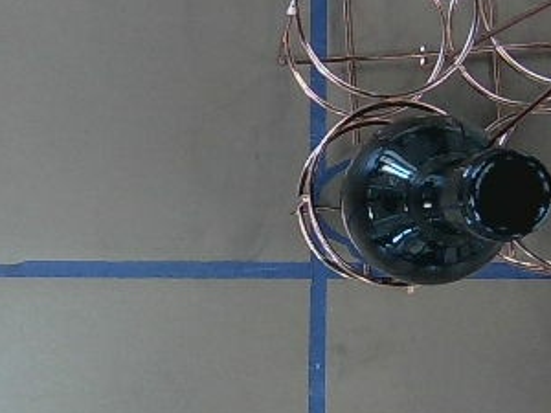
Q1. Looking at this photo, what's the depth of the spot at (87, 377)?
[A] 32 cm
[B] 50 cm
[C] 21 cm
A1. B

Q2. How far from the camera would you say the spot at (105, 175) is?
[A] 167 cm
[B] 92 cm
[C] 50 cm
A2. C

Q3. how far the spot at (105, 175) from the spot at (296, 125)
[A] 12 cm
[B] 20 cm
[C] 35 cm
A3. A

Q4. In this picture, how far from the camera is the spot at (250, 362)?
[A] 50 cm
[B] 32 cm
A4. A

